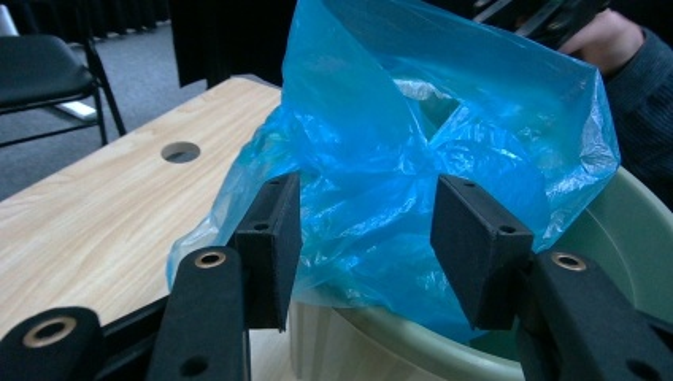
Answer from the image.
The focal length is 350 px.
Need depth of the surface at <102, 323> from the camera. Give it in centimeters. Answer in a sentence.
The surface at <102, 323> sits 28.5cm from the camera.

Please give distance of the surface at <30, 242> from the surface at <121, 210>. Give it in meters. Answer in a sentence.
The distance separating the surface at <30, 242> and the surface at <121, 210> is roughly 0.080m.

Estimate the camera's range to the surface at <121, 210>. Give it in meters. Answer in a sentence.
From where the picture was taken, the surface at <121, 210> is about 0.376m away.

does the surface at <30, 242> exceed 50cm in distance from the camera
Nope.

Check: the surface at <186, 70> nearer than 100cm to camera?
Nope.

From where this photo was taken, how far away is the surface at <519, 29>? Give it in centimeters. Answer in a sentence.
The camera is separated from the surface at <519, 29> by 27.3cm.

